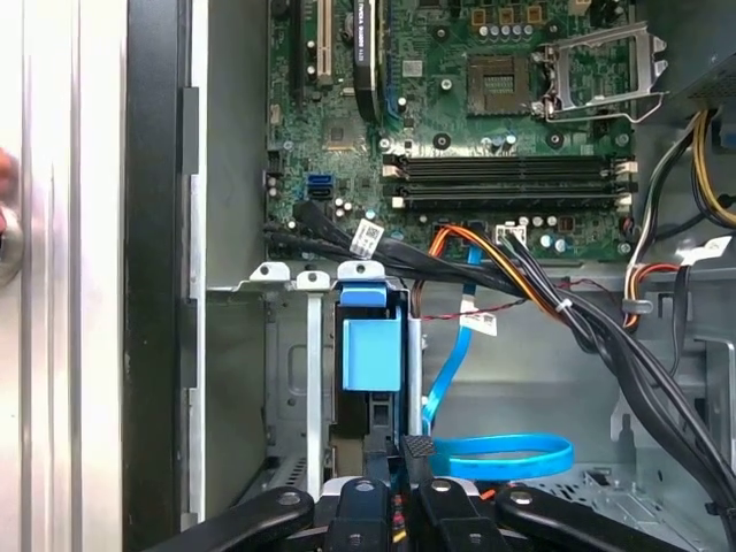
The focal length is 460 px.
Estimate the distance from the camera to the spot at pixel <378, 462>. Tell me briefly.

It's about 149 millimetres away.

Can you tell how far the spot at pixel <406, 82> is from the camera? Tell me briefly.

Somewhere near 310 millimetres.

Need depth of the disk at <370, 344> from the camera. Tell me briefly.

Roughly 166 millimetres from the viewpoint.

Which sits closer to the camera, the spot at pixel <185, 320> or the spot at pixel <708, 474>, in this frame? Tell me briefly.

The spot at pixel <185, 320> is nearer.

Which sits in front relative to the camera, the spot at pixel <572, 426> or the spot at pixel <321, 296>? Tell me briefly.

the spot at pixel <321, 296>

